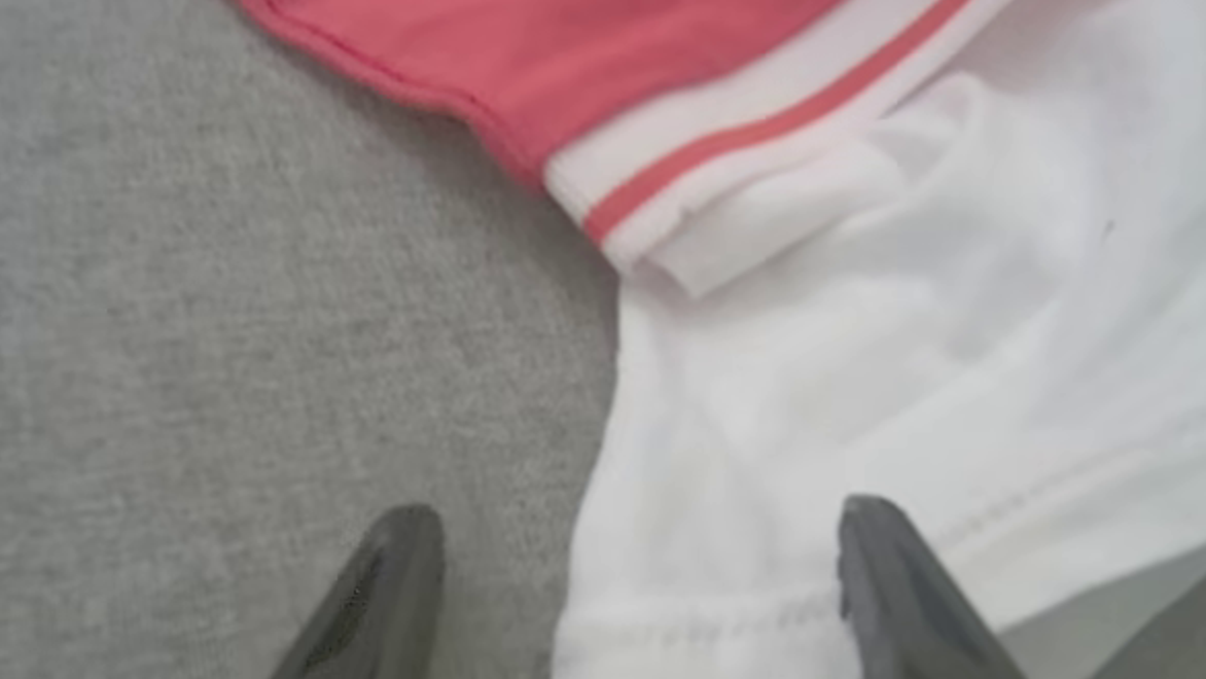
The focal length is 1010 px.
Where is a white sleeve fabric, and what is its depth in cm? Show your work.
Position in the image: (1151, 319)
Edges: (830, 155), (1108, 655)
Span in the image = sqrt((1108 - 830)^2 + (655 - 155)^2) = 572 px
Actual span ≈ 6.7 cm
Depth = focal length * actual span / span in the image = 1010 * 6.7 / 572 = 11.8 cm
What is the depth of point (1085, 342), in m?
0.114
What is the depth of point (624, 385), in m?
0.117
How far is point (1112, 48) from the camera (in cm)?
12.5
